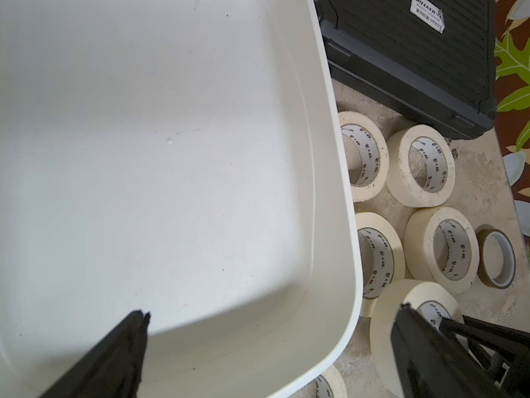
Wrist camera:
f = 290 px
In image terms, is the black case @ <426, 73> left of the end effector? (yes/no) no
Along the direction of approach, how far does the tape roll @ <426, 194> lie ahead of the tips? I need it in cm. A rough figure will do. 30
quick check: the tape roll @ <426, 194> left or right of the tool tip right
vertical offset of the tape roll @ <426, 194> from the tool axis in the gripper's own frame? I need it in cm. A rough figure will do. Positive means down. 14
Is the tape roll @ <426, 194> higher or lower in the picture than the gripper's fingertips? higher
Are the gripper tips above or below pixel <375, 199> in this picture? below
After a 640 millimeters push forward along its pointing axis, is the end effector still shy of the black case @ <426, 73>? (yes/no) no
